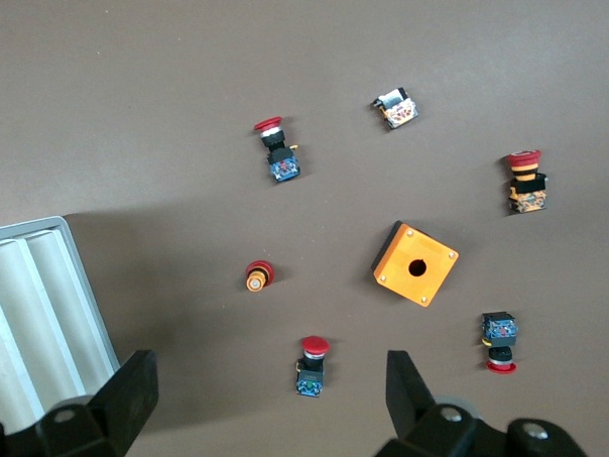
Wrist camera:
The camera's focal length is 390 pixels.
The real-world distance between pixel 212,73 and the red push button located at 313,364 is approximately 41.0 cm.
The red push button located at 313,364 sits 53.7 cm from the camera.
The real-world distance between pixel 150,8 and pixel 411,122 is approximately 36.0 cm.
Measured from the camera, pixel 257,101 is 50.3 cm away.
In this image, the depth of pixel 212,73 is roughly 49.9 cm.
Pixel 514,292 and pixel 607,325 sit about 14.0 cm from each other.
